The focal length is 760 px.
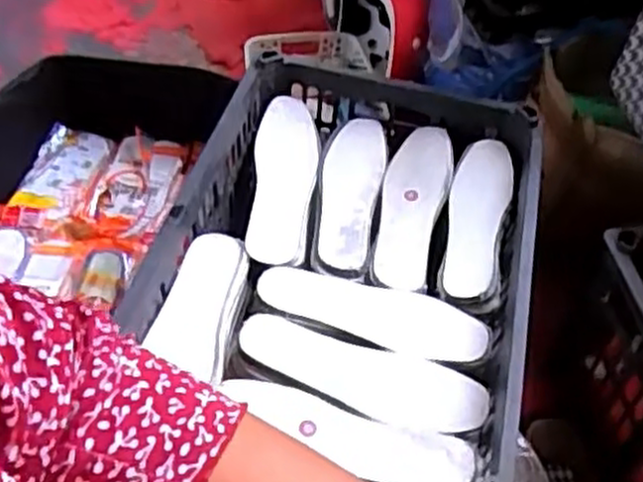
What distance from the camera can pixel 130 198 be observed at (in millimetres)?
1032

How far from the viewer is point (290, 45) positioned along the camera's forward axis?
124.0cm

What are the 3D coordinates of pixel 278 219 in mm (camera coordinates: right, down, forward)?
(-45, -24, 815)

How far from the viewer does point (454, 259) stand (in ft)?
2.53

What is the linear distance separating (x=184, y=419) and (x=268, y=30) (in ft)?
3.31

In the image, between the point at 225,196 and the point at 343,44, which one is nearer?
the point at 225,196

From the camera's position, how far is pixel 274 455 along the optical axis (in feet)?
1.08

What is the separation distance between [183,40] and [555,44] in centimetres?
69.6

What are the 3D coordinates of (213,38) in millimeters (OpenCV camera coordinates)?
(-193, -365, 1350)

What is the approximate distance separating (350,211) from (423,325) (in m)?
0.16

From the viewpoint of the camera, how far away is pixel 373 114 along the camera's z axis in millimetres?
898

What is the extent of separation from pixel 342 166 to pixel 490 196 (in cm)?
17.1

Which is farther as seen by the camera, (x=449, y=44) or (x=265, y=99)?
(x=449, y=44)

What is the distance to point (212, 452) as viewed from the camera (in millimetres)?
320

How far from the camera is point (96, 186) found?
104.3 centimetres

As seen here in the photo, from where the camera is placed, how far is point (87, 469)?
1.013 ft

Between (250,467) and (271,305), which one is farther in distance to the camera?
(271,305)

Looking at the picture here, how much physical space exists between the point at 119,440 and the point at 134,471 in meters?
0.01

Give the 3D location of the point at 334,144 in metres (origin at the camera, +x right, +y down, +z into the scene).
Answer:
(0.015, -0.113, 0.882)

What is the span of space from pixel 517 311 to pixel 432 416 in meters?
0.12

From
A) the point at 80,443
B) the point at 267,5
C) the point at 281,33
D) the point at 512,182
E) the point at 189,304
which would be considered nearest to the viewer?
the point at 80,443

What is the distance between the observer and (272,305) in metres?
0.73

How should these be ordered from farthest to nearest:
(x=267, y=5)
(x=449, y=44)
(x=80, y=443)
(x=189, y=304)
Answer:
1. (x=267, y=5)
2. (x=449, y=44)
3. (x=189, y=304)
4. (x=80, y=443)
